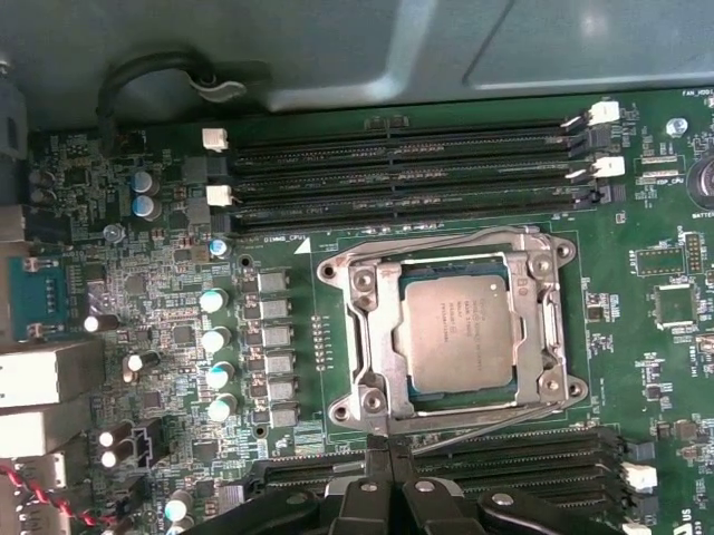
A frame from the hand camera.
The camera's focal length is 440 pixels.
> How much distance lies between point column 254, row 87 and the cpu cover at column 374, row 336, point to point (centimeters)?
10.2 centimeters
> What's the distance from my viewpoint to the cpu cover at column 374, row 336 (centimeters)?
16.7 centimeters
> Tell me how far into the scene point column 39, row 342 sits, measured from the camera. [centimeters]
16.3 centimeters
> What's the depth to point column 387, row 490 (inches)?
4.0 inches
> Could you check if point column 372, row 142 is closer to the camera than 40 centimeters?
Yes
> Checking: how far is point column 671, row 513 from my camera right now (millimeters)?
177 millimeters
